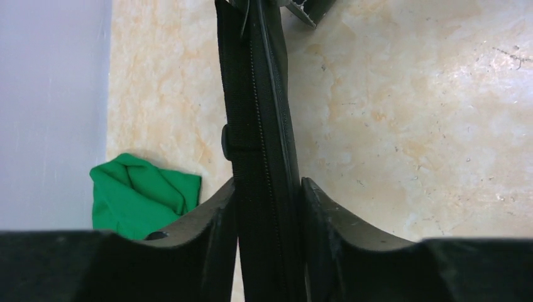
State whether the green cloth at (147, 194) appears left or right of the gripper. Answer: I'm going with left.
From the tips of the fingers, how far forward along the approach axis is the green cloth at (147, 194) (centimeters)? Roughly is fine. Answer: 13 cm from the fingertips.
